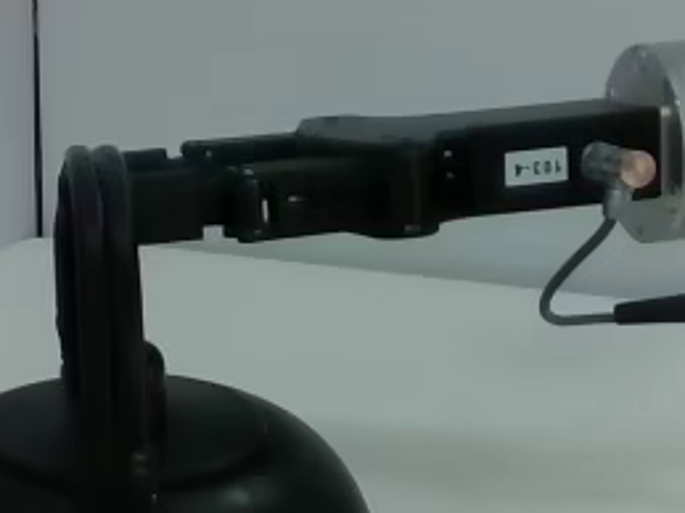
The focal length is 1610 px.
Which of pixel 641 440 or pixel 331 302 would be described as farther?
pixel 331 302

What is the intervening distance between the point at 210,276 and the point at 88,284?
47.1 centimetres

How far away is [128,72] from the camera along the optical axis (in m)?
0.878

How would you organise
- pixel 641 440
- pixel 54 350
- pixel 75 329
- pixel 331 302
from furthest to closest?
pixel 331 302 > pixel 54 350 > pixel 641 440 > pixel 75 329

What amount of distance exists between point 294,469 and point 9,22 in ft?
1.695

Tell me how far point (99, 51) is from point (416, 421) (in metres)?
0.334

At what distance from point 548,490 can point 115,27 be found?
0.406 meters

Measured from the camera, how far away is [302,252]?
2.892 ft

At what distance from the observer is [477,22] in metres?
0.826

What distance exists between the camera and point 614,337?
0.757 m

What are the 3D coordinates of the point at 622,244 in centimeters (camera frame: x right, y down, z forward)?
(14.3, -0.6, 84.1)

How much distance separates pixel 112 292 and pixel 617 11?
0.502 metres

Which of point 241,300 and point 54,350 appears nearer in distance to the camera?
point 54,350

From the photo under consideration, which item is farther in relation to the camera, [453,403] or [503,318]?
[503,318]

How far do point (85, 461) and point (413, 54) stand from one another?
506mm

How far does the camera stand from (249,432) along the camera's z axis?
39.5cm

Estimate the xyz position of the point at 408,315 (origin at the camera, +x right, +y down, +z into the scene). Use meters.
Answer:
(0.032, 0.029, 0.778)

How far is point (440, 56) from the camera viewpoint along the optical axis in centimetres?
83.5

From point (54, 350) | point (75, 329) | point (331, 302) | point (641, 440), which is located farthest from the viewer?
point (331, 302)

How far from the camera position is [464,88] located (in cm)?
83.7

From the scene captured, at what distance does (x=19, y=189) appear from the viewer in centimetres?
88.5

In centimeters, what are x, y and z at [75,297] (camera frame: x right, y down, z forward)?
(-6.1, 0.9, 36.6)

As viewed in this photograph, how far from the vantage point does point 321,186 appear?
1.351 ft
